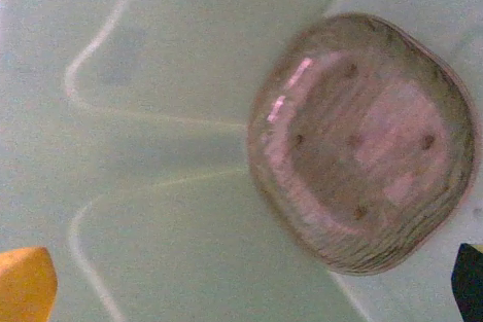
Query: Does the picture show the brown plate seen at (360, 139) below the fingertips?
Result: no
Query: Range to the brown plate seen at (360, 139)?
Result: 25.7cm
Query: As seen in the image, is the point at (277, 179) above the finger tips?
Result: yes
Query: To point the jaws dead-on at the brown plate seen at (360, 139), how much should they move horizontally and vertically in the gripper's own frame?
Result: 7.0cm right, 5.5cm down
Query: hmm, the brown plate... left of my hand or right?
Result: right
